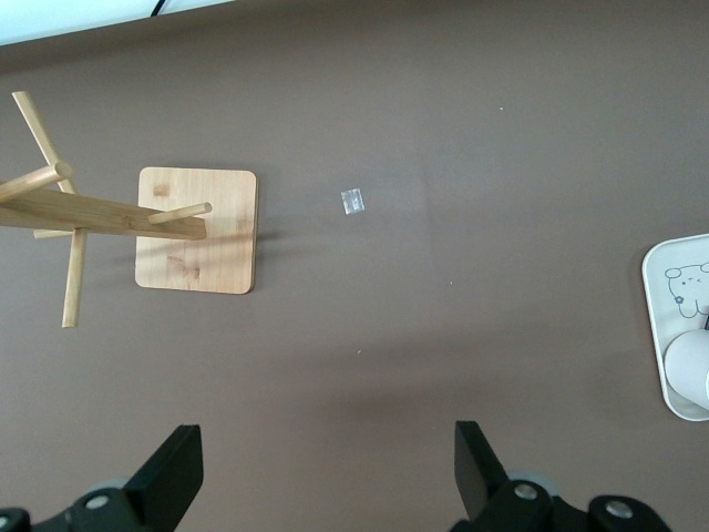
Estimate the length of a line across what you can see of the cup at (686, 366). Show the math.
Actual size ≈ 7.8 cm
Endpoints: (686, 333), (686, 399)
Size in the image = 399 - 333 = 66 px
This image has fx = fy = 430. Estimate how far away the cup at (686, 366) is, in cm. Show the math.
Distance from the camera = focal length * actual size / size in the image = 430 * 7.8 / 66 = 50.8 cm
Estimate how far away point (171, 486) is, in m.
0.125
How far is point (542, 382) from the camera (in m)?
0.531
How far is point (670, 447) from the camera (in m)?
0.519
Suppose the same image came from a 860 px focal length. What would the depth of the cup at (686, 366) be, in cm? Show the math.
Distance from the camera = focal length * actual size / size in the image = 860 * 7.8 / 66 = 101.6 cm
